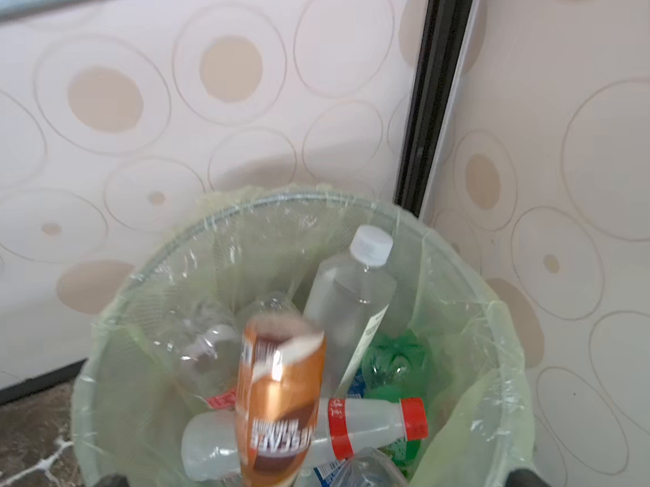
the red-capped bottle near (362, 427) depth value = 0.295 m
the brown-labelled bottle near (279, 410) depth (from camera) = 0.235 m
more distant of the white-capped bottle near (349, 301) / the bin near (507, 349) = the white-capped bottle
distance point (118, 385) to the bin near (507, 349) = 0.247 m
